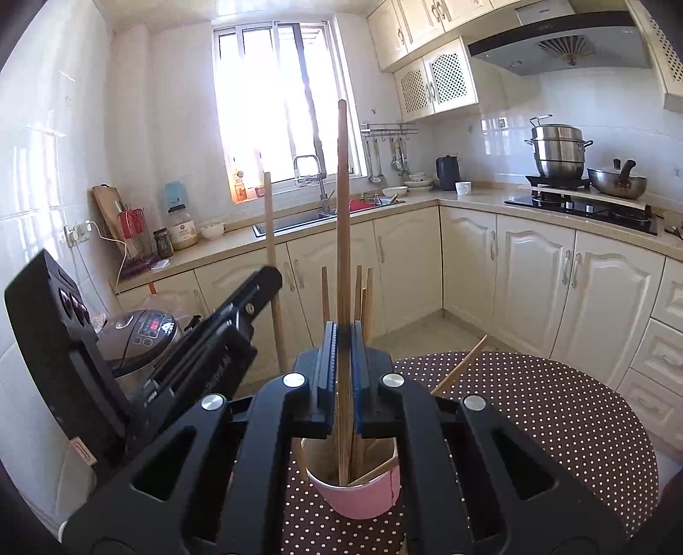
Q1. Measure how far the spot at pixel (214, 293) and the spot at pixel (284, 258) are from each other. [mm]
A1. ~371 millimeters

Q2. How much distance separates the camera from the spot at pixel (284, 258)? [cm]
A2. ~119.3 centimeters

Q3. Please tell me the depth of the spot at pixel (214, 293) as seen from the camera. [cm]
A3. ~109.7 centimeters

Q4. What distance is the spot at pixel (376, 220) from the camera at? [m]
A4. ~1.318 meters

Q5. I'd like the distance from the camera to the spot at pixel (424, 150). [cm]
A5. ~200.3 centimeters

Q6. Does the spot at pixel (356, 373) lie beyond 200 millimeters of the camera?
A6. No

